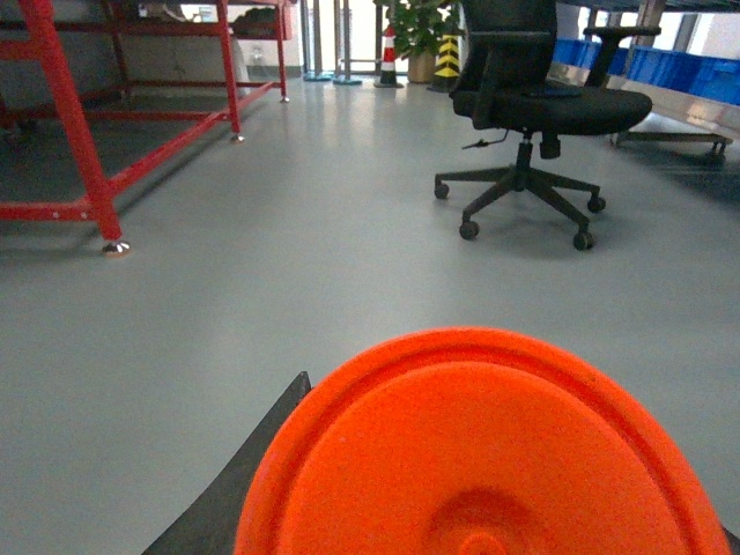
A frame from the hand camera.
Operator: What's the camera's distance to the surface at (474, 512)?
Robot: 7.4cm
Operator: How far would I have to move to get from the surface at (474, 512) to the surface at (439, 350) in a straight line?
Robot: 2.7cm
Operator: Compare the depth of the surface at (486, 465) and the surface at (607, 207). Which is farther?
Robot: the surface at (607, 207)
